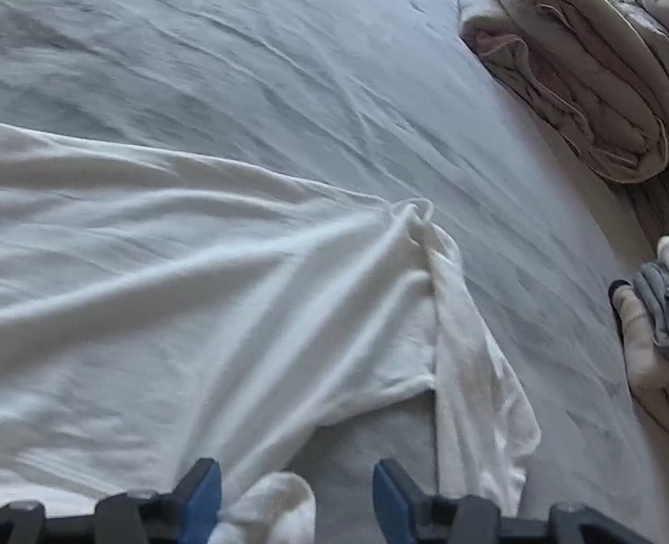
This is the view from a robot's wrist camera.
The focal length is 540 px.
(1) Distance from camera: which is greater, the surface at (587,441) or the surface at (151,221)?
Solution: the surface at (587,441)
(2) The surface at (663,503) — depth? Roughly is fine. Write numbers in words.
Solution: forty-one centimetres
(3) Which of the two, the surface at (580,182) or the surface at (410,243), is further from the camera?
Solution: the surface at (580,182)
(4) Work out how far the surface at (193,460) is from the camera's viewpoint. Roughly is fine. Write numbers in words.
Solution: seventeen centimetres
